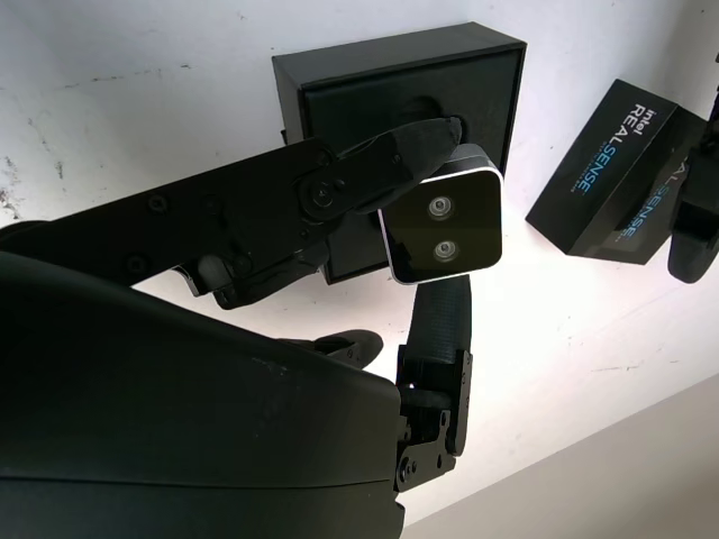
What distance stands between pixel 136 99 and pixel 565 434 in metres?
0.642

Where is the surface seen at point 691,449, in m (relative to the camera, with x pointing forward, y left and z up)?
(0.645, -0.475, -0.265)

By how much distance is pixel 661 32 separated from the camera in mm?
227

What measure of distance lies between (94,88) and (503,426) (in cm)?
48.4

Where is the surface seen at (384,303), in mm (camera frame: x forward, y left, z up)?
(279, -10, -21)

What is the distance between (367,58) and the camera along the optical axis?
0.152 m

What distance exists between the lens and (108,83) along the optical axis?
0.150 m

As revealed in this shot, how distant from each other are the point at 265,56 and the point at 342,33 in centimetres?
3.1

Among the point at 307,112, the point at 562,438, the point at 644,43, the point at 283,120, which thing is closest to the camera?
the point at 307,112

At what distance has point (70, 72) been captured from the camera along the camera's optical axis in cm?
14.4

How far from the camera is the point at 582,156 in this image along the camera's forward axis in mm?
248

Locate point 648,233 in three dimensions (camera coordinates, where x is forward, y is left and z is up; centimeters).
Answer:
(27.2, -17.4, 2.3)

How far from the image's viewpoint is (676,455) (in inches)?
25.23

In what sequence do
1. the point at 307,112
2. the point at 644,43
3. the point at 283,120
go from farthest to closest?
the point at 644,43 → the point at 283,120 → the point at 307,112

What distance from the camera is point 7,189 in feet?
0.518

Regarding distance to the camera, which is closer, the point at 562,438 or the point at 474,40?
the point at 474,40

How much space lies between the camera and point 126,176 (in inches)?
6.74

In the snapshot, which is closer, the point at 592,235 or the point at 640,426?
the point at 592,235

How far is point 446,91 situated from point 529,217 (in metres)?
0.141

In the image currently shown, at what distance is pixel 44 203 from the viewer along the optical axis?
0.166 meters

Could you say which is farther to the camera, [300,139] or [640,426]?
[640,426]

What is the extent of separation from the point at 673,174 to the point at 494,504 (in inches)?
20.75

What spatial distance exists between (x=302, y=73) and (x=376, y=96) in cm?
2.5
